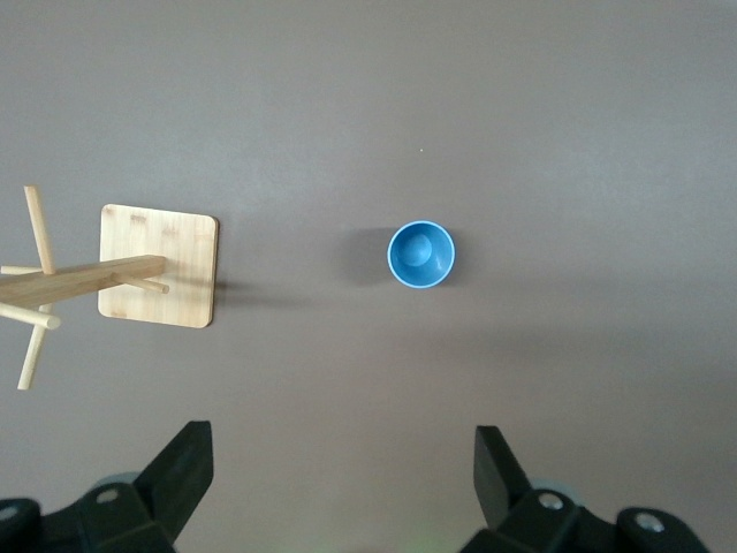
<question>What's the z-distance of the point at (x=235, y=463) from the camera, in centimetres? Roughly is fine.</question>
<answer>67 cm</answer>
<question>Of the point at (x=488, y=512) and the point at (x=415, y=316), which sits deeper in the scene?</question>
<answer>the point at (x=415, y=316)</answer>
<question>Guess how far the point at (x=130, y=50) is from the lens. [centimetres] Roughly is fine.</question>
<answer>59 cm</answer>
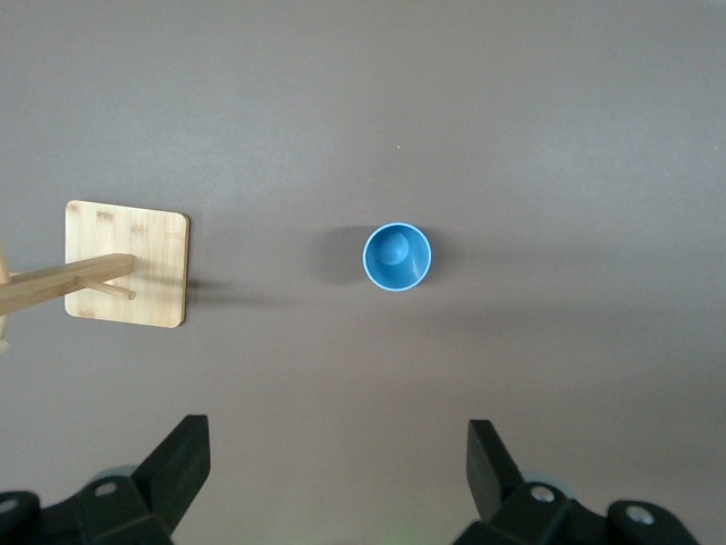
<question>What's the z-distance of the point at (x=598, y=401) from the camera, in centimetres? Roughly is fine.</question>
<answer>65 cm</answer>
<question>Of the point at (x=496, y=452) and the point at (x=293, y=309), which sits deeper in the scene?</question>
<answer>the point at (x=293, y=309)</answer>
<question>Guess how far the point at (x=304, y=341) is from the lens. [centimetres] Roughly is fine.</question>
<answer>63 cm</answer>
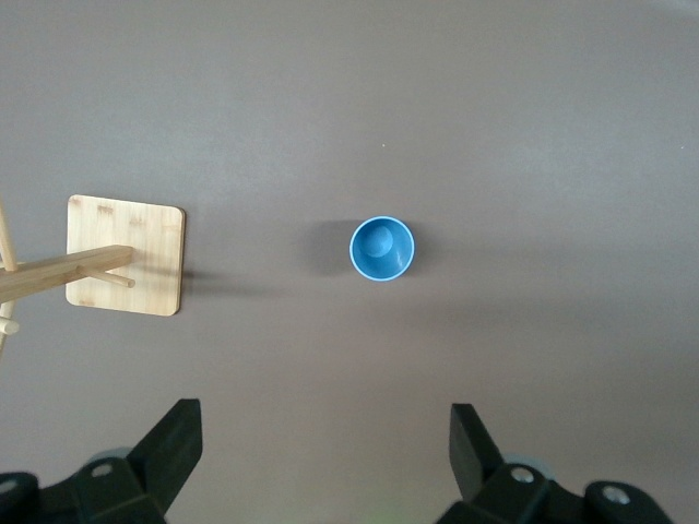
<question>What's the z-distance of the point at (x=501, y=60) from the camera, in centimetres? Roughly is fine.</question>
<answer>58 cm</answer>
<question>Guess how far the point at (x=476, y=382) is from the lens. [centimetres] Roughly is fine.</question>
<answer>66 cm</answer>
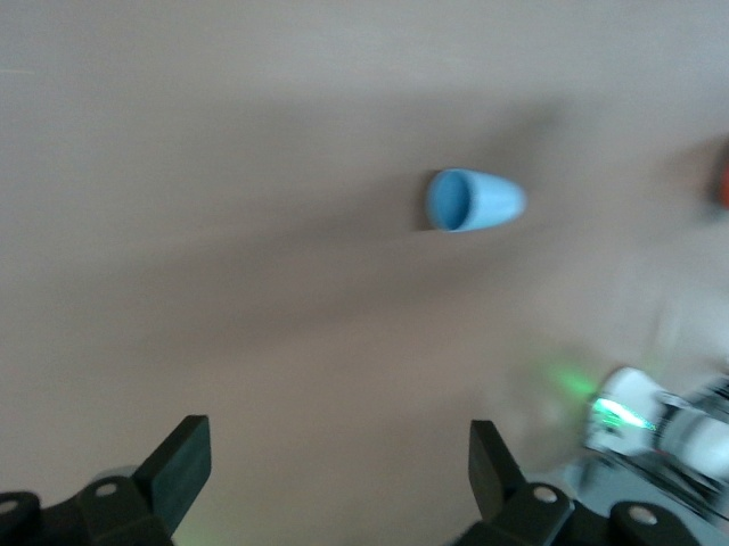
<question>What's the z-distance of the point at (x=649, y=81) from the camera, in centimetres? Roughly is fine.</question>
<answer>74 cm</answer>
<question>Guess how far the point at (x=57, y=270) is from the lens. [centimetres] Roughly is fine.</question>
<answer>39 cm</answer>
